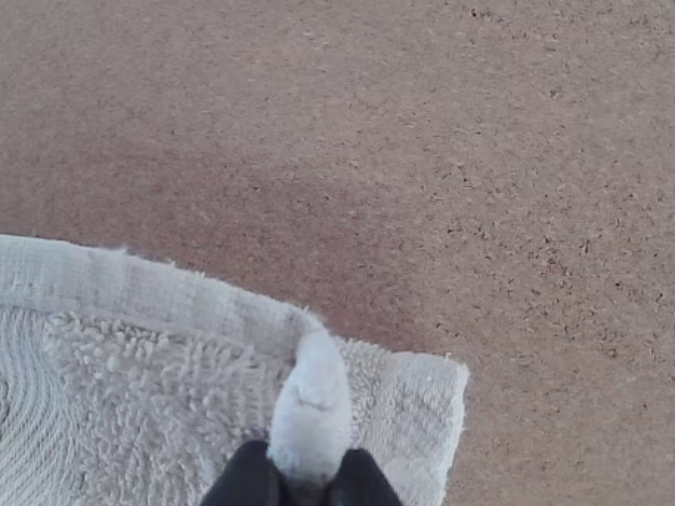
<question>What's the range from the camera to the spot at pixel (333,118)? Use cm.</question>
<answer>24.0 centimeters</answer>
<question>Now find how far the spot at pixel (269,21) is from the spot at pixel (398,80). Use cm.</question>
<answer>4.9 centimeters</answer>
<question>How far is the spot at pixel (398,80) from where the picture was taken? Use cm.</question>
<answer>23.8 centimeters</answer>
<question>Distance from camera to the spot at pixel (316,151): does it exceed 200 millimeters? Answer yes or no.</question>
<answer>yes</answer>
